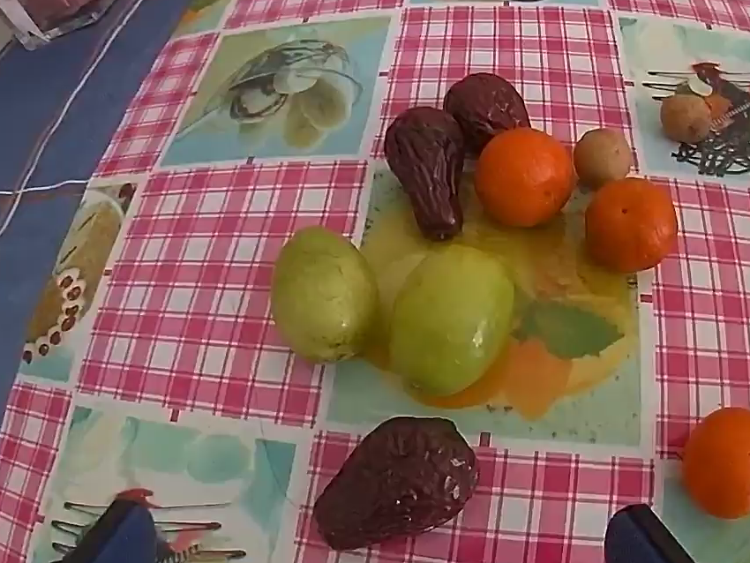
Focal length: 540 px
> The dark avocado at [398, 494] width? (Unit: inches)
~1.4 in
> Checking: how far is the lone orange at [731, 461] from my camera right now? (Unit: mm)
~137 mm
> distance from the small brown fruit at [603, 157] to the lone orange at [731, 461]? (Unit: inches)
~5.0 in
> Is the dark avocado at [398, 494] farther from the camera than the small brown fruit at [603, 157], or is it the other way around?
the small brown fruit
